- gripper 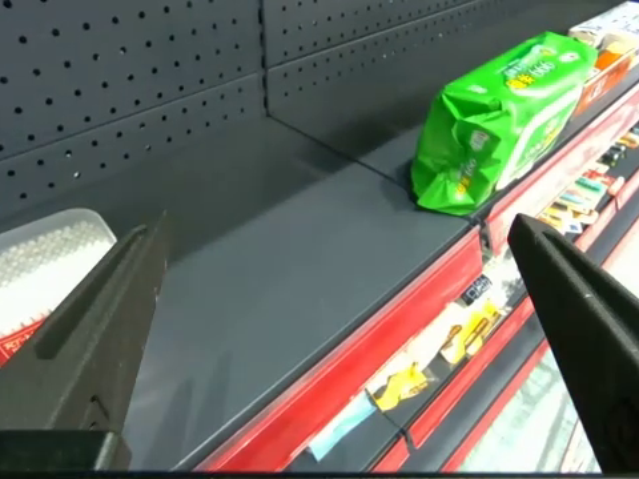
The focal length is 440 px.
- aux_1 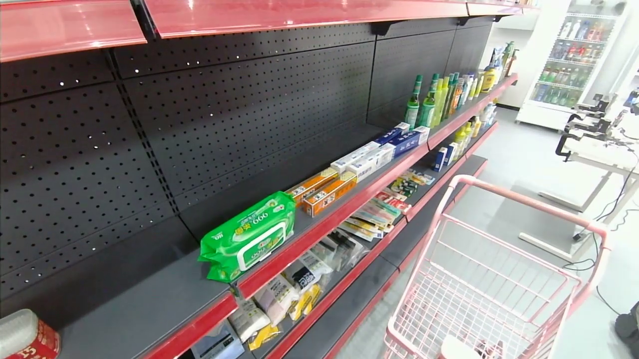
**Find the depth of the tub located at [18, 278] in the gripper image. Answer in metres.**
0.241 m

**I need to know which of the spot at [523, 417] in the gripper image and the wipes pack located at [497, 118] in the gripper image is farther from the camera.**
the spot at [523, 417] in the gripper image

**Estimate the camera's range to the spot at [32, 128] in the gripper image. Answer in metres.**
0.389 m

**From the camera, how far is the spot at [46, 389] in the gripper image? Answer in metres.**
0.071 m

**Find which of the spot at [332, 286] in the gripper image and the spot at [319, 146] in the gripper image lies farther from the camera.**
the spot at [319, 146] in the gripper image

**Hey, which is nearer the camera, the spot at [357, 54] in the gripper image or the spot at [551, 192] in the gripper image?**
the spot at [551, 192] in the gripper image

